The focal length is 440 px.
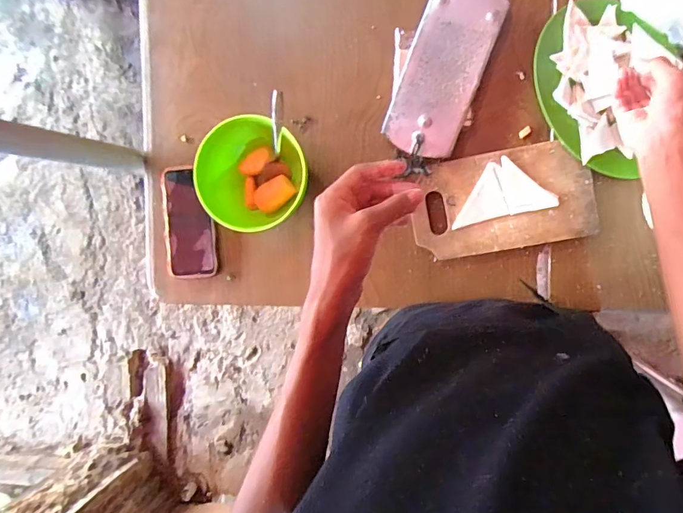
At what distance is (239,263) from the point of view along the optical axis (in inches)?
27.07

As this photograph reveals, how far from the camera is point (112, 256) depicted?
1546 mm

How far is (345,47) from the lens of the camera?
64.4 cm

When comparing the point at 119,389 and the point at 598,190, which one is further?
the point at 119,389

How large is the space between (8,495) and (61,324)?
0.572m

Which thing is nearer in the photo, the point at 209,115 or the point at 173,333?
the point at 209,115

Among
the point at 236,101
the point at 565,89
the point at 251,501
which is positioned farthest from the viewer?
the point at 236,101

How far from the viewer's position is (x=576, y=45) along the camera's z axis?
21.66 inches

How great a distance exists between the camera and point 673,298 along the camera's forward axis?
0.349m

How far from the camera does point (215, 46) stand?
67.7 cm

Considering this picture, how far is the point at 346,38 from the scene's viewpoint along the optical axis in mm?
643

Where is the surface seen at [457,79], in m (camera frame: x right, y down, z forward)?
(0.162, -0.245, 0.589)

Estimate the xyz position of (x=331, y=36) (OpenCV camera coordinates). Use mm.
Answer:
(-12, -326, 648)

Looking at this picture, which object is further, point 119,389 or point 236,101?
point 119,389

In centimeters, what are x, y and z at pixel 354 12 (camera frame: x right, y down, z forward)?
(2.2, -35.7, 63.8)

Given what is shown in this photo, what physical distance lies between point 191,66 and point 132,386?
3.933ft

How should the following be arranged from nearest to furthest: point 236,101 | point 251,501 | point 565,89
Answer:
point 251,501, point 565,89, point 236,101

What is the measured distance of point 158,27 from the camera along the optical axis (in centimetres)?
69.3

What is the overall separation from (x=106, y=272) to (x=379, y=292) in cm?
123.5

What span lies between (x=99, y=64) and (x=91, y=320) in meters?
0.854

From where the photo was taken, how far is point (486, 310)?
0.484 m

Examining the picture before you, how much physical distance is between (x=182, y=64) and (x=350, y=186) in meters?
0.454

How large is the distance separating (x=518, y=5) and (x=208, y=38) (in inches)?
17.81
